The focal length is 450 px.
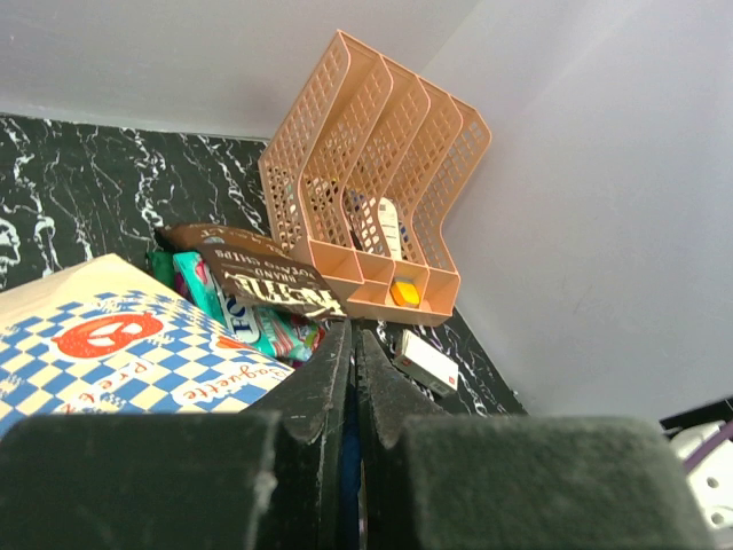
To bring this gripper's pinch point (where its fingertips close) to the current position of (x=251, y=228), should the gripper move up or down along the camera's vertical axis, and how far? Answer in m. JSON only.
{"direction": "up", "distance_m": 0.098}

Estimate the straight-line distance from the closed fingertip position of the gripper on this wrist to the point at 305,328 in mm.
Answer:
351

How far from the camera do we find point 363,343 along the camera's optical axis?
0.411 ft

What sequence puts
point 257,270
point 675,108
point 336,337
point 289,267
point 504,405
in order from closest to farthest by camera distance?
point 336,337 < point 257,270 < point 289,267 < point 675,108 < point 504,405

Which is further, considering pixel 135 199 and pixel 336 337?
pixel 135 199

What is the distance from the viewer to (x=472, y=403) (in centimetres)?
78.0

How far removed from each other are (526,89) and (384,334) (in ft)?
1.718

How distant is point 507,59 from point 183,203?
2.135ft

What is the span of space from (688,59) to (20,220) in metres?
0.926

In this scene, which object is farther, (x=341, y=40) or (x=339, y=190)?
(x=339, y=190)

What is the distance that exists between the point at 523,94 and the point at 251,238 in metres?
0.589

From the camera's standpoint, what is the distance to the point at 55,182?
21.88 inches

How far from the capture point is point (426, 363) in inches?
28.12

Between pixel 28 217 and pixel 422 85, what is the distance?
1.946 feet

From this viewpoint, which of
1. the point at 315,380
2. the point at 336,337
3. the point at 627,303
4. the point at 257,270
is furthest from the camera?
the point at 627,303

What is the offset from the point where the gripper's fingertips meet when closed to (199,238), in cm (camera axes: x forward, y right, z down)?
(37.3, -18.3, -6.5)

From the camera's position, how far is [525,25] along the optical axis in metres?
0.819

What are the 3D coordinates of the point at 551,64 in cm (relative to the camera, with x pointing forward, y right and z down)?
(79.2, 34.5, -38.1)

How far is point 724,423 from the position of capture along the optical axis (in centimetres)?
31.4

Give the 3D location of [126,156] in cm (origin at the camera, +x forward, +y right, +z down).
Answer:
(64.8, -33.8, -17.8)

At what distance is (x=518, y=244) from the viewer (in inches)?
34.13

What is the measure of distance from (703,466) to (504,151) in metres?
0.684

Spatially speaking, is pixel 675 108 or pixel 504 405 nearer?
pixel 675 108

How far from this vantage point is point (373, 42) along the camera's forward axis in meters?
0.846

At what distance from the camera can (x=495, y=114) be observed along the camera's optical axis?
2.865ft

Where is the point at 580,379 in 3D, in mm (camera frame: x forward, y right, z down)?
(818, 408, 187)

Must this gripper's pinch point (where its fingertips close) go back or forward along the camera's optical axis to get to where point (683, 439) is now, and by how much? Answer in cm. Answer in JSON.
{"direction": "forward", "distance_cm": 17.7}
